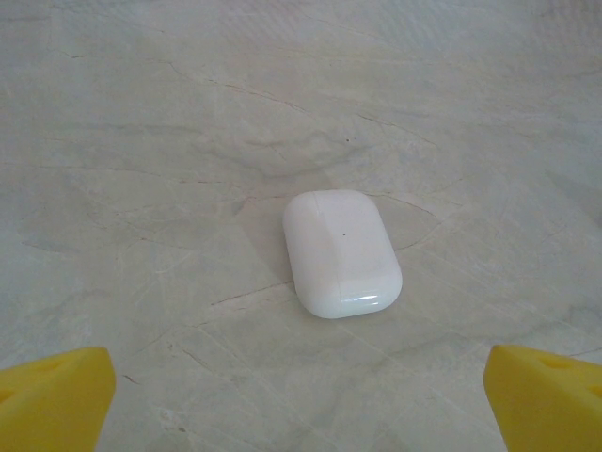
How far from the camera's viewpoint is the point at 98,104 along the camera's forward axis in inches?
8.90

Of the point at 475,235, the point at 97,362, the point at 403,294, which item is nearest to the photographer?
the point at 97,362

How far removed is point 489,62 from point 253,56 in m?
0.18

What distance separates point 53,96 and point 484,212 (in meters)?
0.26

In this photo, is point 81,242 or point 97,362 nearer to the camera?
point 97,362

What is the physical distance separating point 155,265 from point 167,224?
0.02 meters

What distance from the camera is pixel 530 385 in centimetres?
7.5

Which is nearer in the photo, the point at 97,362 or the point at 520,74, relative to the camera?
the point at 97,362

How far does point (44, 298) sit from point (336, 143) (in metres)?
0.16

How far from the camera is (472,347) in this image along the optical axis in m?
0.15

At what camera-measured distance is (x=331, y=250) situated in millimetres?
149

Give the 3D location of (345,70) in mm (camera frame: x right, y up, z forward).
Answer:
(36, 112, 262)

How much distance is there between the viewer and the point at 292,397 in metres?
0.14

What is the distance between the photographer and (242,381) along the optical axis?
0.453 feet

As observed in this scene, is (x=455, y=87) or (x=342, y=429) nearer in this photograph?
(x=342, y=429)

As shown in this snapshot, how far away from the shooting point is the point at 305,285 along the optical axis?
5.71 inches

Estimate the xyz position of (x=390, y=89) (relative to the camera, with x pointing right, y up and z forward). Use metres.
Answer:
(0.065, 0.094, 0.251)

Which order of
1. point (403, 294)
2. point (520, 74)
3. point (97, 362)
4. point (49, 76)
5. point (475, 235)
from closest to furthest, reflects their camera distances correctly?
point (97, 362) < point (403, 294) < point (475, 235) < point (49, 76) < point (520, 74)

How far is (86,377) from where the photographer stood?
8.6cm

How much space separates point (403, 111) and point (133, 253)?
0.18 metres

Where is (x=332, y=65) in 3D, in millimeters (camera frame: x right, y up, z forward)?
(26, 116, 265)

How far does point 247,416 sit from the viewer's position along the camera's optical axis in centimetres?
13.1

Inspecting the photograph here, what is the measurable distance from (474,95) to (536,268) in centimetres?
13.7
